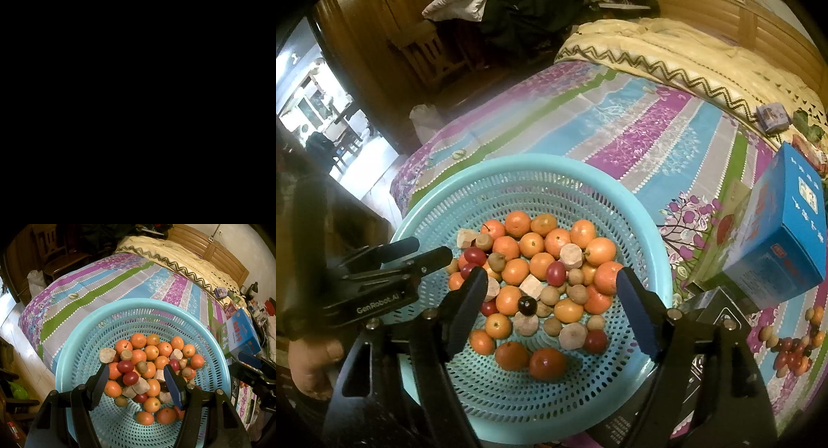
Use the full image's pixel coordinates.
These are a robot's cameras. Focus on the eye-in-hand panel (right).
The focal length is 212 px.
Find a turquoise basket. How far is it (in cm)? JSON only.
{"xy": [652, 241], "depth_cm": 19.4}
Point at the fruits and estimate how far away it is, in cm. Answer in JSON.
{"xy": [538, 272], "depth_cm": 27.8}
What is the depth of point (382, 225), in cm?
114.4
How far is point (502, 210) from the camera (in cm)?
33.7
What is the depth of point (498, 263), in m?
0.27
